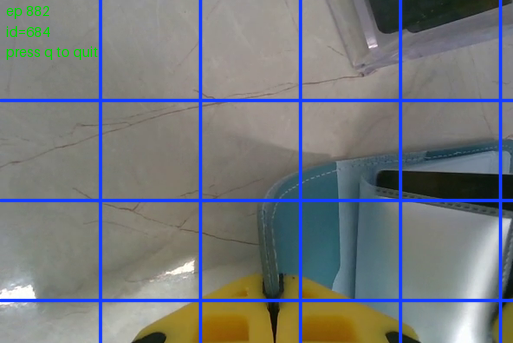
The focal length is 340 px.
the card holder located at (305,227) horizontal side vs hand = right
